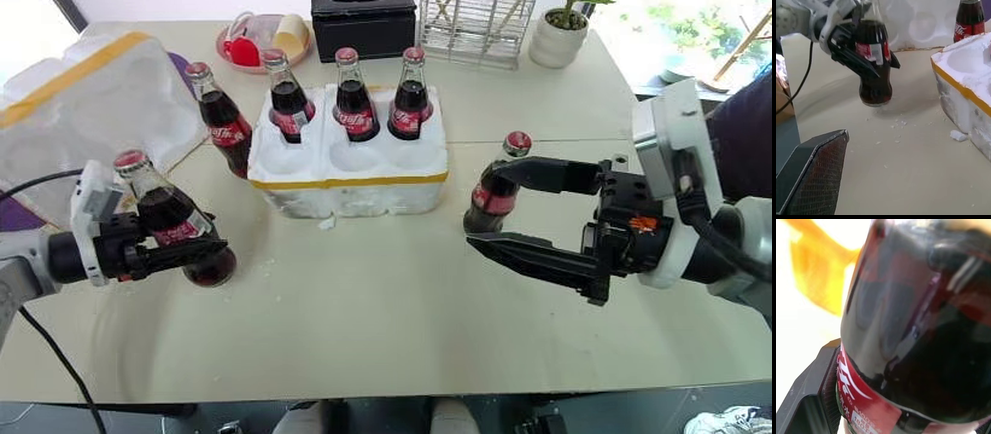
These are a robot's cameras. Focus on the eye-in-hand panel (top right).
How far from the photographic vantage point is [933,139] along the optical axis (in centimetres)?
38.8

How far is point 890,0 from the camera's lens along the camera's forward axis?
20.88 inches

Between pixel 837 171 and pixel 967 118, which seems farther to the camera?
pixel 967 118

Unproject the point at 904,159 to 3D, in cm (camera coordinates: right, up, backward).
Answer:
(3.1, -7.6, -37.0)

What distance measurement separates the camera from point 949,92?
352mm

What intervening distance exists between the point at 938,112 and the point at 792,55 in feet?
1.440

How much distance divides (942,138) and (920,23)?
0.282m

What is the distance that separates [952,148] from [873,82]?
0.517ft

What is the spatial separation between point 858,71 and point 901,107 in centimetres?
11.0

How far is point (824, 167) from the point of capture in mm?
78

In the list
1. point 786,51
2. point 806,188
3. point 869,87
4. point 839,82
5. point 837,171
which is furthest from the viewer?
point 786,51

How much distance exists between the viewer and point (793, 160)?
7.2cm

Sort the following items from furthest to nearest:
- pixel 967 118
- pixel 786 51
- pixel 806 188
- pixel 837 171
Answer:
pixel 786 51 > pixel 967 118 > pixel 837 171 > pixel 806 188

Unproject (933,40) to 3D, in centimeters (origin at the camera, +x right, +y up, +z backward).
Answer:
(11.1, 15.0, -57.0)

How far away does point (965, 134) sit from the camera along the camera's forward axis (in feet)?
1.205

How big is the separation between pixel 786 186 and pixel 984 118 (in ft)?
0.879

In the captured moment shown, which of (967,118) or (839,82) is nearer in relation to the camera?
(967,118)

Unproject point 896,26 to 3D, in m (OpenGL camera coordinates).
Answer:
(0.030, 0.174, -0.562)

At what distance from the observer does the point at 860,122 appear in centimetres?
45.0

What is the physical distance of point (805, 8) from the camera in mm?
412

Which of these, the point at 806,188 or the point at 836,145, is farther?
the point at 836,145

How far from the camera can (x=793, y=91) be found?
56.2 centimetres
